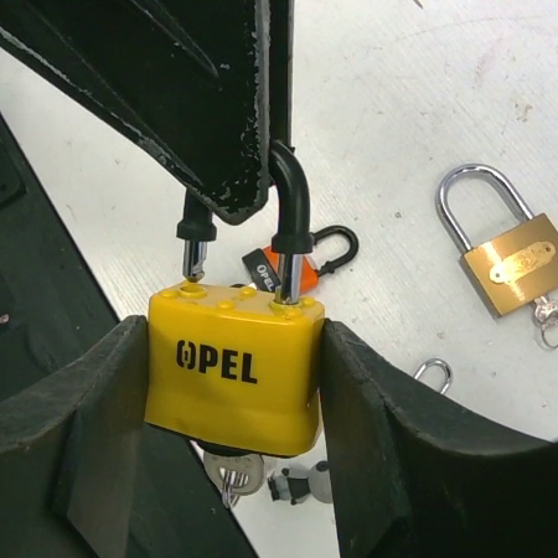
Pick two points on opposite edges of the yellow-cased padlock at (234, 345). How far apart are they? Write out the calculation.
True size ≈ 4.0 cm
Endpoints: (230, 447), (237, 287)
Size in pixels = √((237 − 230)² + (447 − 287)²) = 160 px
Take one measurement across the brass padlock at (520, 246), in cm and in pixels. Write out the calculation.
True size ≈ 6.8 cm
Endpoints: (474, 279), (552, 224)
Size in pixels = √((552 − 474)² + (279 − 224)²) = 95 px
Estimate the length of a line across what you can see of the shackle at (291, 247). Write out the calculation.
True size ≈ 3.8 cm
Endpoints: (289, 147), (293, 302)
Size in pixels = √((293 − 289)² + (302 − 147)²) = 155 px
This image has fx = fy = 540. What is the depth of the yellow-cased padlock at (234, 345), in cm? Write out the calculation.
Distance from the camera = focal length × true size / size in pixels = 540 × 4.0 / 160 = 13.5 cm
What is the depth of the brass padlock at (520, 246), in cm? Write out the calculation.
Distance from the camera = focal length × true size / size in pixels = 540 × 6.8 / 95 = 38.7 cm
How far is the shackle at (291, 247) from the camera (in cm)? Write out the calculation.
Distance from the camera = focal length × true size / size in pixels = 540 × 3.8 / 155 = 13.2 cm
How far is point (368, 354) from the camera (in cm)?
11.2
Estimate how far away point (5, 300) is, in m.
0.433
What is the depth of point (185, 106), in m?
0.119
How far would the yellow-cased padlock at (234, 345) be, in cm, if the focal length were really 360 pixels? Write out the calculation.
Distance from the camera = focal length × true size / size in pixels = 360 × 4.0 / 160 = 9.0 cm
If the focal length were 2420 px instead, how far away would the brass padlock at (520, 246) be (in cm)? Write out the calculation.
Distance from the camera = focal length × true size / size in pixels = 2420 × 6.8 / 95 = 173.2 cm
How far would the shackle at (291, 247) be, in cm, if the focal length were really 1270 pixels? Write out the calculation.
Distance from the camera = focal length × true size / size in pixels = 1270 × 3.8 / 155 = 31.1 cm
